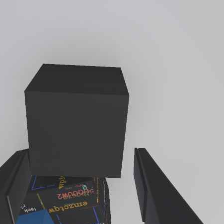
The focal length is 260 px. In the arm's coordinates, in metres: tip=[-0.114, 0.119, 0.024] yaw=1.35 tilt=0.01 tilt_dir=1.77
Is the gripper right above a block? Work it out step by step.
Block: pixel (76, 120)
Spot straight below the gripper: (84, 132)
Error right in the picture ≈ -0.004 m
Error up in the picture ≈ 0.008 m
Picture right, in the arm's axes = (cos(yaw), sin(yaw)) = (cos(1.35), sin(1.35)) = (0.219, 0.976)
Picture up, in the arm's axes = (-sin(yaw), cos(yaw)) = (-0.976, 0.219)
Move = error right * picture right + error up * picture up = -0.004 * (0.219, 0.976) + 0.008 * (-0.976, 0.219) = (-0.009, -0.002) m
Goal = tip + move = (-0.114, 0.119) + (-0.009, -0.002) = (-0.123, 0.117) m
Distance to move = sqrt((-0.009)^2 + (-0.002)^2) = 0.009 m
Lined up (within 0.02 m)? 0.009 < 0.02, so yes
